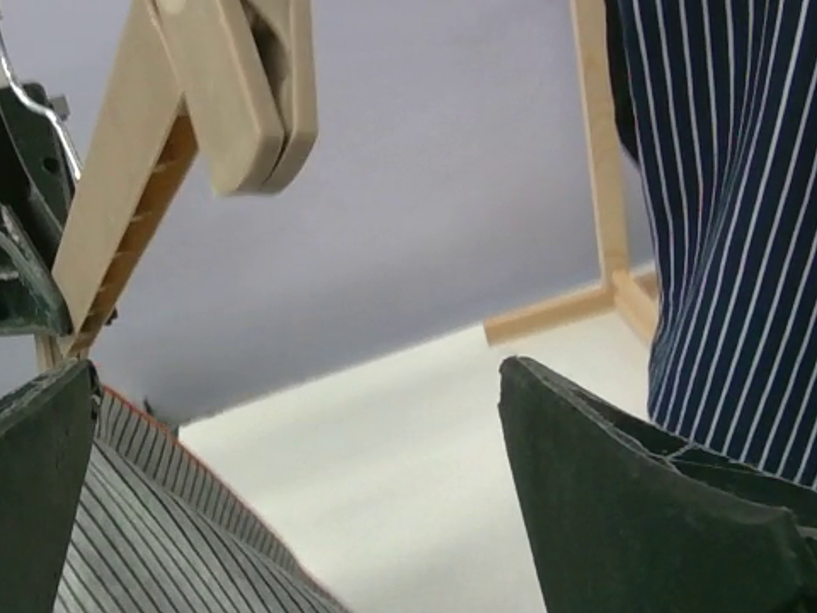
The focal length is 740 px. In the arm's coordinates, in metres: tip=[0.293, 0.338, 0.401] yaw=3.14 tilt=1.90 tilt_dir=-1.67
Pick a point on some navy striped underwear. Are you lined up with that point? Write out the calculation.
Navy striped underwear: at (809, 184)
Spot straight below the gripper: (295, 371)
Offset right in the image ~ 0.154 m
Offset up in the image ~ 0.093 m
Image right, in the arm's axes = (cos(yaw), sin(yaw)) = (cos(3.14), sin(3.14)) = (-1.000, 0.002)
Image up, in the arm's axes = (-sin(yaw), cos(yaw)) = (-0.002, -1.000)
Move = offset right * image right + offset up * image up = 0.154 * (-1.000, 0.002) + 0.093 * (-0.002, -1.000) = (-0.154, -0.093) m
Target = tip + move = (0.293, 0.338) + (-0.154, -0.093) = (0.139, 0.245) m
Distance to move = sqrt((-0.154)**2 + (-0.093)**2) = 0.180 m
Lined up (within 0.02 m)? 0.180 >= 0.02, so no
